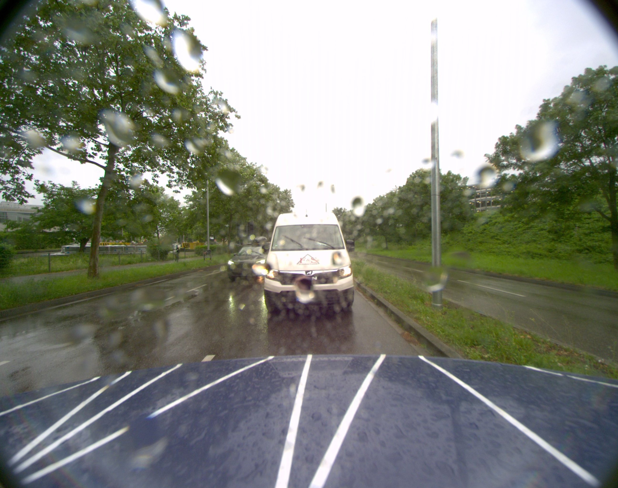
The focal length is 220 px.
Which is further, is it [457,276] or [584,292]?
[457,276]

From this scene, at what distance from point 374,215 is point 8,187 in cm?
3680

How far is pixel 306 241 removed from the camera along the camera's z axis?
21.4ft

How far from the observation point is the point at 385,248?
3967cm

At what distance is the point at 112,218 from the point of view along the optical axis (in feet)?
45.1

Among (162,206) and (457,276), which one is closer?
(162,206)

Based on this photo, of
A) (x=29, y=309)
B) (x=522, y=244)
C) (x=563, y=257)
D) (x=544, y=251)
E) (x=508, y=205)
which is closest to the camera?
(x=29, y=309)

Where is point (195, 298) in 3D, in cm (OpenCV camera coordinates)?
(-382, 173, 723)

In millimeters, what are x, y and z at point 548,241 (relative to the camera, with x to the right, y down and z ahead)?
(19267, -399, 17574)

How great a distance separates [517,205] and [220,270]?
18212 mm

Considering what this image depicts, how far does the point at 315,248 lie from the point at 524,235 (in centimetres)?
2464

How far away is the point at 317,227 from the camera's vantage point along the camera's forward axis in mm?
5862

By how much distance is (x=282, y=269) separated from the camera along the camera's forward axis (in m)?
4.49

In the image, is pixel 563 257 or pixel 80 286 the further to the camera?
pixel 563 257

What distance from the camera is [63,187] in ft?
72.5

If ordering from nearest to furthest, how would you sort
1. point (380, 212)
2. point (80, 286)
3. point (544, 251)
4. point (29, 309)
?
1. point (29, 309)
2. point (80, 286)
3. point (544, 251)
4. point (380, 212)

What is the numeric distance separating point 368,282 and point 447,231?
1840cm

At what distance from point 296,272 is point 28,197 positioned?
41.9ft

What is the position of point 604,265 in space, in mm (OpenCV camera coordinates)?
(16198, 1059, 11943)

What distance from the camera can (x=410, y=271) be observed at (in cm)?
1362

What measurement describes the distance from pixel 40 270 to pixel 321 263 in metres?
20.7

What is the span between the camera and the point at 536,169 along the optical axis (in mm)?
9042

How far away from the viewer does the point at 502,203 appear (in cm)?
1222
